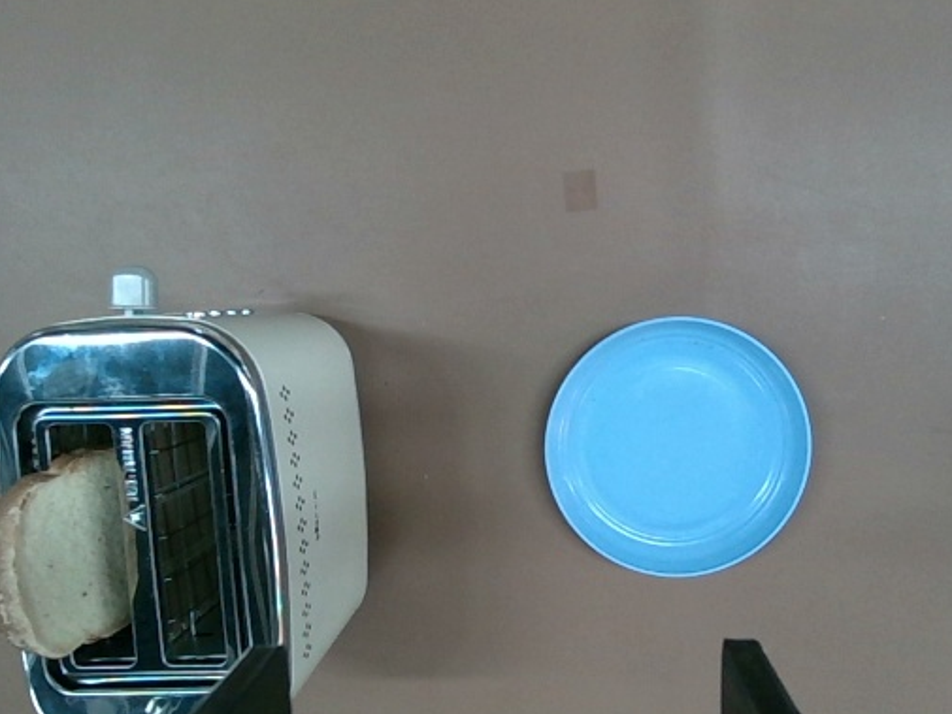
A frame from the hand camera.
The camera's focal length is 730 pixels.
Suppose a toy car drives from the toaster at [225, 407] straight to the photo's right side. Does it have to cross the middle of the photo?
yes

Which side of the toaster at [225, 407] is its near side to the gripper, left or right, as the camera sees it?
right

